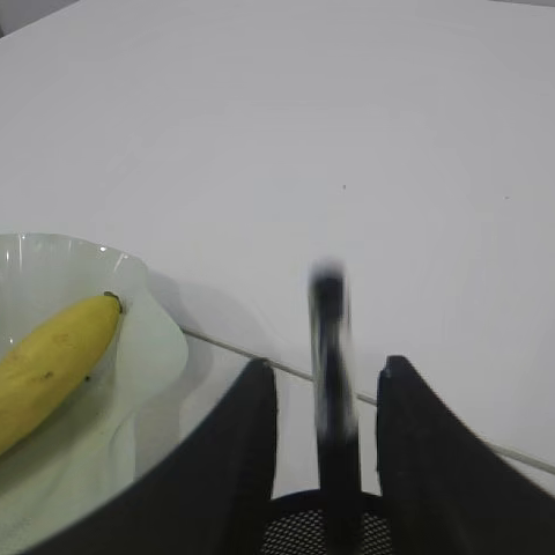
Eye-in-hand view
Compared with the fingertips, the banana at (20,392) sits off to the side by 13.6 centimetres left.
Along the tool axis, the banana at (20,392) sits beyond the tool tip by 11.5 centimetres.
